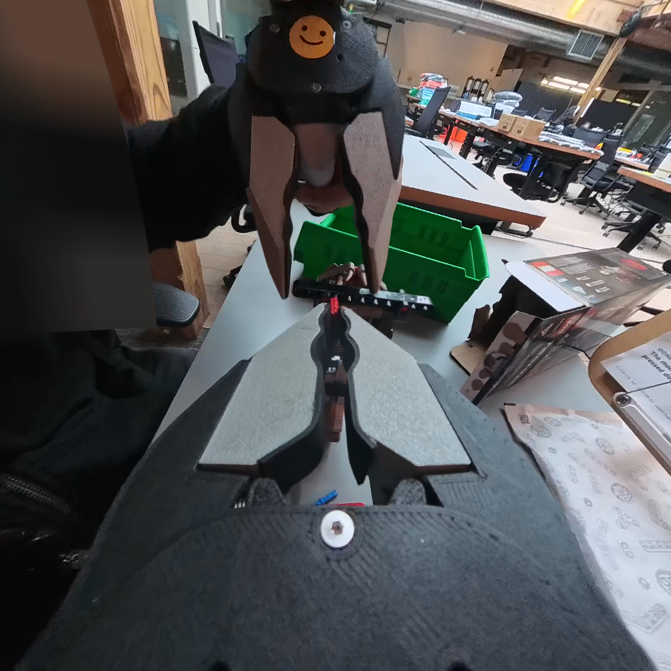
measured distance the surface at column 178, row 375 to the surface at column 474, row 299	54.3 cm.
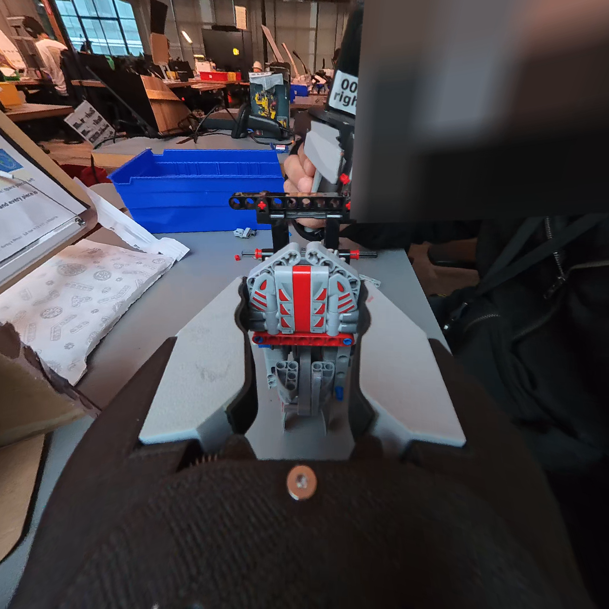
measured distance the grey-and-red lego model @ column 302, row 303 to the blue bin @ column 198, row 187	40.8 cm.
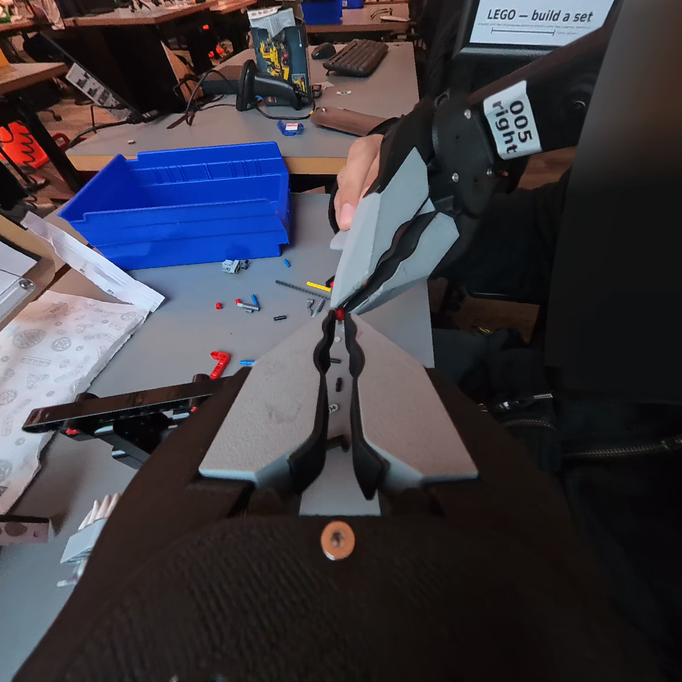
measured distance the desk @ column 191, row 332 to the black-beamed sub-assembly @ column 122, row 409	28.6 cm.
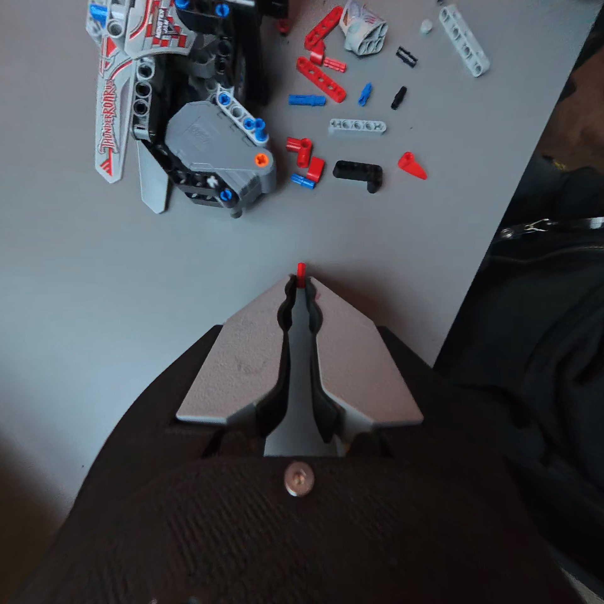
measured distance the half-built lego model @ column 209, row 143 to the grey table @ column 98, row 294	10.1 cm.
